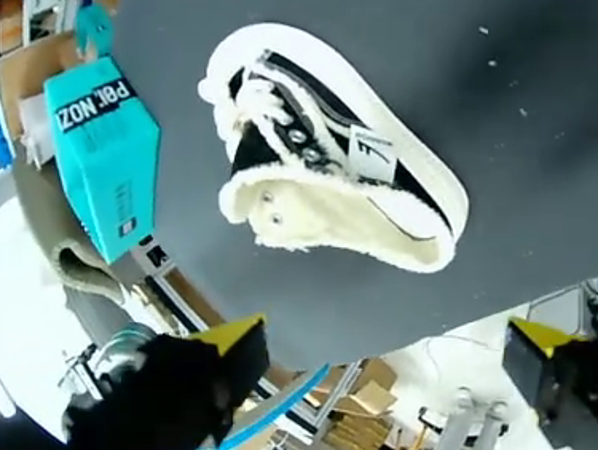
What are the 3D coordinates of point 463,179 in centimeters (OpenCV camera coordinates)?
(12.5, -3.4, 23.3)

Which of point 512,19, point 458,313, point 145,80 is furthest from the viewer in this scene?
point 145,80

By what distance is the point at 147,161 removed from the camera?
528 millimetres

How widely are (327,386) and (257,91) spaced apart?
6.698 ft

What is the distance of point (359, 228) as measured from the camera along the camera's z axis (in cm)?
26.7

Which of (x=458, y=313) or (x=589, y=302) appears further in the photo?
(x=589, y=302)

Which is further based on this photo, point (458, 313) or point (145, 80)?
point (145, 80)

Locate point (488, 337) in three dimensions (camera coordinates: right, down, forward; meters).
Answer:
(0.845, 0.550, 1.313)

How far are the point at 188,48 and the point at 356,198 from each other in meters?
0.272

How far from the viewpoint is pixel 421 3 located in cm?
17.8

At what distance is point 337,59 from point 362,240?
0.471 ft

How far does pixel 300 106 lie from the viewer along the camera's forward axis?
0.222m

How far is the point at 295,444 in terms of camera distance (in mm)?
2457

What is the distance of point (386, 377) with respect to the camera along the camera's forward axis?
6.249 ft

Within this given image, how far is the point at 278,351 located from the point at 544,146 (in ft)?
2.112

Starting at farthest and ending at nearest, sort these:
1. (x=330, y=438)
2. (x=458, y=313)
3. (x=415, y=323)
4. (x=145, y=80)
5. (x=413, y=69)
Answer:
1. (x=330, y=438)
2. (x=145, y=80)
3. (x=415, y=323)
4. (x=458, y=313)
5. (x=413, y=69)

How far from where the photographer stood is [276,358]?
726 mm

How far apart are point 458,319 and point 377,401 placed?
5.743 ft

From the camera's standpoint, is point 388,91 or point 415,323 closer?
point 388,91

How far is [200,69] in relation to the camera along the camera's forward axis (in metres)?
0.355

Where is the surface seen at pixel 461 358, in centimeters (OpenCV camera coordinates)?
(81.1, 72.7, 151.5)

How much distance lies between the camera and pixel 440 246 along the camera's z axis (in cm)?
22.3

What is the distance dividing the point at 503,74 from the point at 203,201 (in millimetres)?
447
